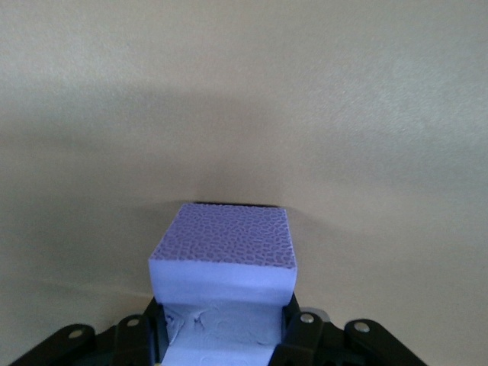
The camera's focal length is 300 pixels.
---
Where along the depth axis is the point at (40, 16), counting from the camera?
approx. 6.3 in

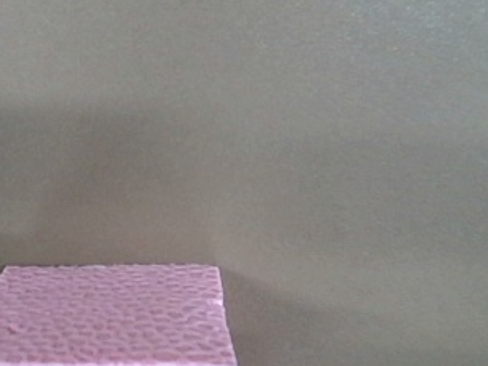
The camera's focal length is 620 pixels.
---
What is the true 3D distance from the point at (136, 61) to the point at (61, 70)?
approx. 0.8 in

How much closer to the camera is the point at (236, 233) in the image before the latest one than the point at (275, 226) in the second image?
1.3 in

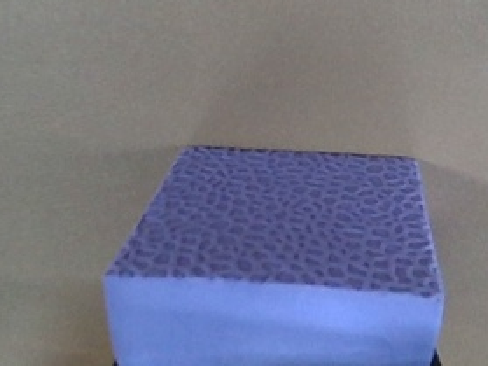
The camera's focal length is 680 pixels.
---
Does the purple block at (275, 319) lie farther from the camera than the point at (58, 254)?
no

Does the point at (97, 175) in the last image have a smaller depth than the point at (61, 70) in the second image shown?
no

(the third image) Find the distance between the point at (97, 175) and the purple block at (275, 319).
approx. 3.2 in

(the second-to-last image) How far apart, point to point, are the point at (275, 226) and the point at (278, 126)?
approx. 1.1 in

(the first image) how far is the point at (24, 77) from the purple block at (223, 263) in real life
approx. 6.3 in

